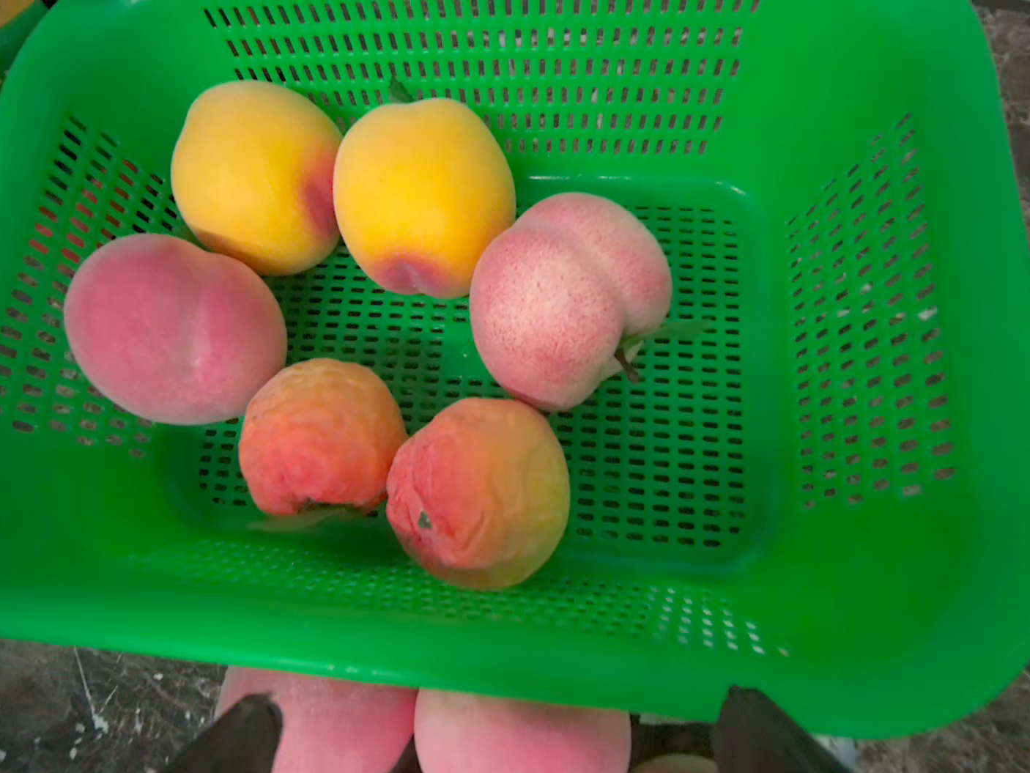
Prompt: Is a left pan the correct fix for the yellow peach at (256,144) being off-centre?
Response: yes

Prompt: The green basket at (813,544) sits toward which compass direction, west or east, if this photo was taken with the camera level and looking north?
Response: east

Prompt: Sliding the camera sideways to get the orange-red peach at (324,428) out of the shot quickest, which way should it move, left or right?
Response: right

